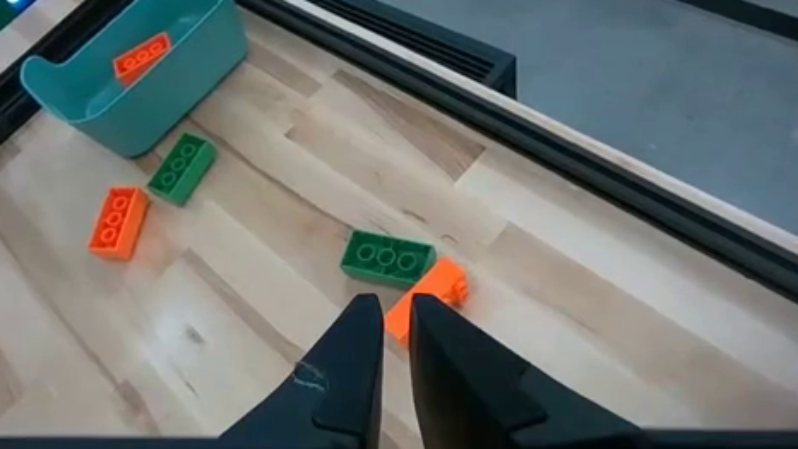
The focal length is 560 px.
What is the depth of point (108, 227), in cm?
49.9
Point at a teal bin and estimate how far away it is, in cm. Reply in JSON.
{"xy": [185, 7], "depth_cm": 61.8}
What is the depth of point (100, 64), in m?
0.594
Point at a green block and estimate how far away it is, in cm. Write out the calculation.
Pixel: (386, 259)
Edge pixels: (345, 252), (427, 268)
Apparent span = sqrt((427 - 345)^2 + (268 - 252)^2) = 84 px
Physical span ≈ 6.4 cm
Distance = focal length * physical span / apparent span = 560 * 6.4 / 84 = 42.7 cm
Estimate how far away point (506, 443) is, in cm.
6.0
